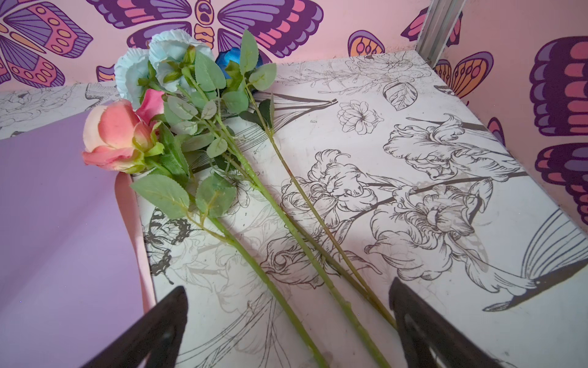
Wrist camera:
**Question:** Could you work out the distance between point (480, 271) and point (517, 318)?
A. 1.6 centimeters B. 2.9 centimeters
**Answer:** B. 2.9 centimeters

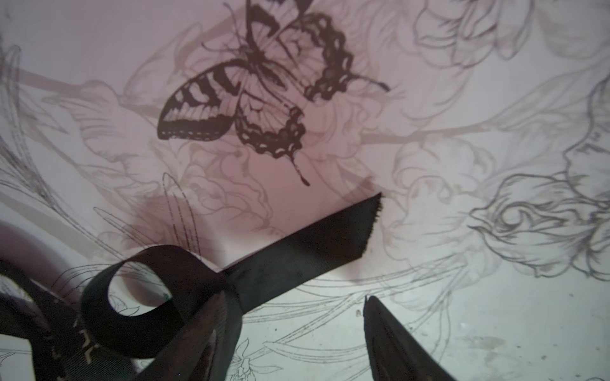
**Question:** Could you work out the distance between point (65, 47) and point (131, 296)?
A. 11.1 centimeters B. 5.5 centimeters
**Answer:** A. 11.1 centimeters

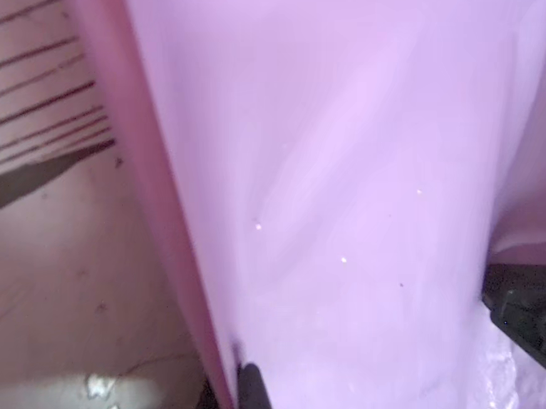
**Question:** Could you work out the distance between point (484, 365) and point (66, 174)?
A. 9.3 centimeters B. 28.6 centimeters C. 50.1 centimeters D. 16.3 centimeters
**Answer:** D. 16.3 centimeters

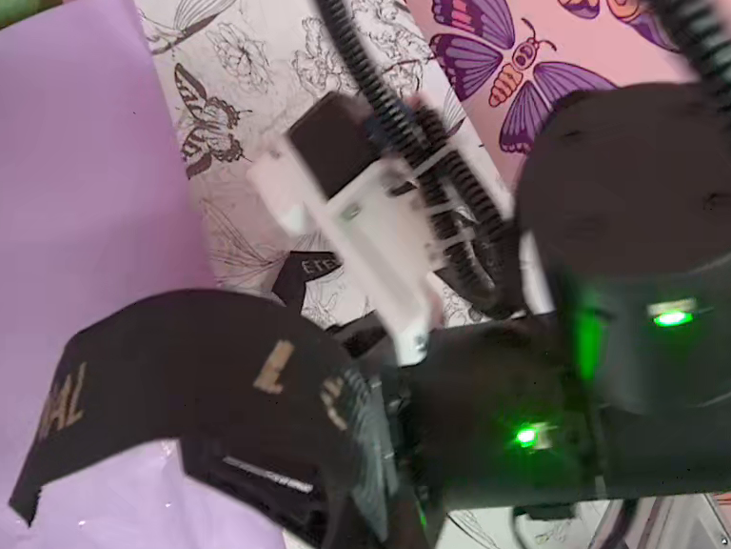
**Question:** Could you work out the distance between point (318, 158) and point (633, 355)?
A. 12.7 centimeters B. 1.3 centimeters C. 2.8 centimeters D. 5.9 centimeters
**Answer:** A. 12.7 centimeters

